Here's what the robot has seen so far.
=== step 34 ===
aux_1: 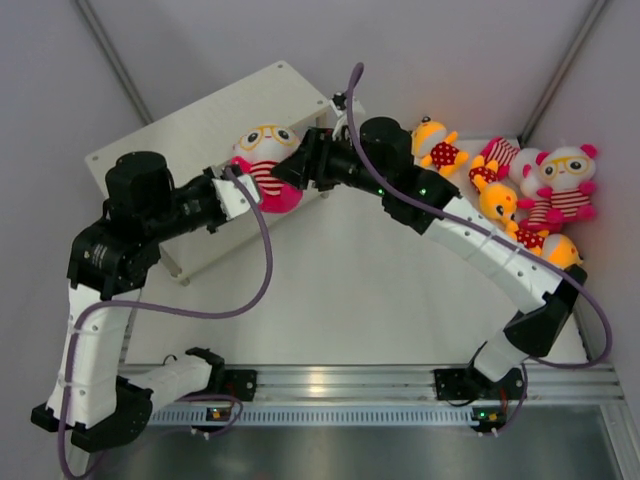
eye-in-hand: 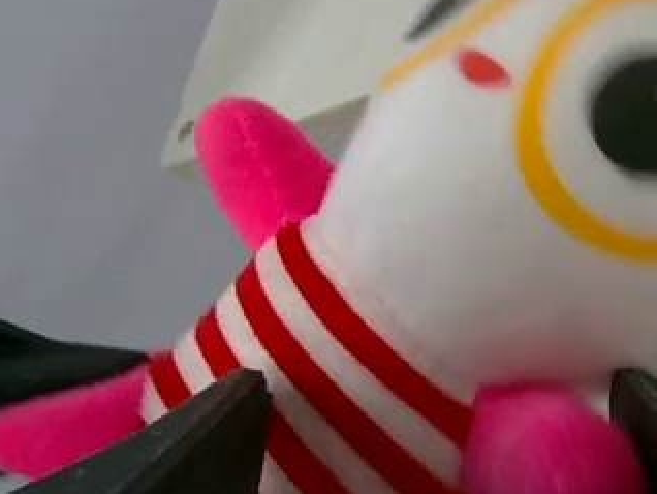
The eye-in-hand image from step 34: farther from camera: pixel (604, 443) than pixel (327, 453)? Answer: no
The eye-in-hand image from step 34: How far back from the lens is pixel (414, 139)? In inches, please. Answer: 5.6 inches
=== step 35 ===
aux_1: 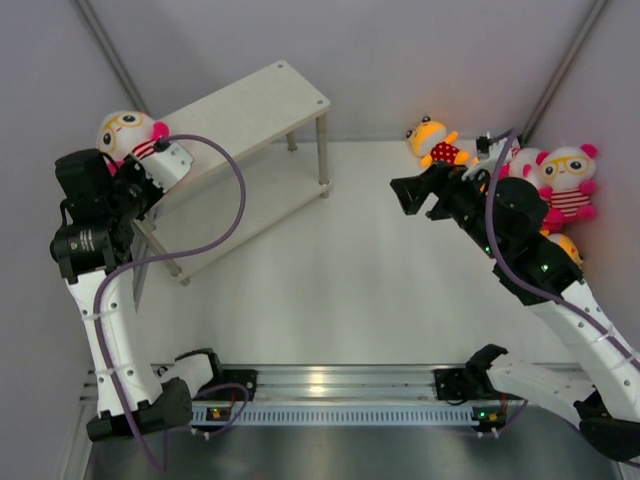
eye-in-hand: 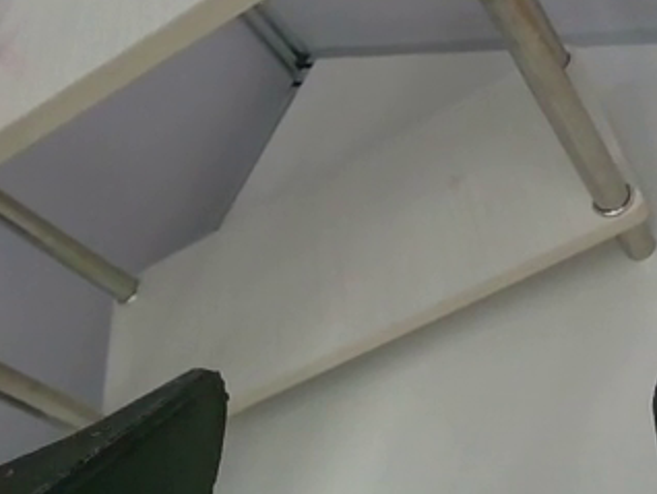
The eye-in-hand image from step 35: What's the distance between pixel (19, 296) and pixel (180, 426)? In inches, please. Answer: 30.4 inches
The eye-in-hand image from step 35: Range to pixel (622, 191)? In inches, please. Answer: 21.0 inches
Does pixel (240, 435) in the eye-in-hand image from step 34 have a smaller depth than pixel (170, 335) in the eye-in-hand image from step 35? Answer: yes
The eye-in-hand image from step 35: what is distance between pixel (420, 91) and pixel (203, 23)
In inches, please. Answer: 18.5 inches
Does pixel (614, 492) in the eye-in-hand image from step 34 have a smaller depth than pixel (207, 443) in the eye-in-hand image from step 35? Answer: yes
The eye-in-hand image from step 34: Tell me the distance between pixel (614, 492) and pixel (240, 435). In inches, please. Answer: 2.3 inches
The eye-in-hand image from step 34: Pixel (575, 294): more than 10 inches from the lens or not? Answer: no
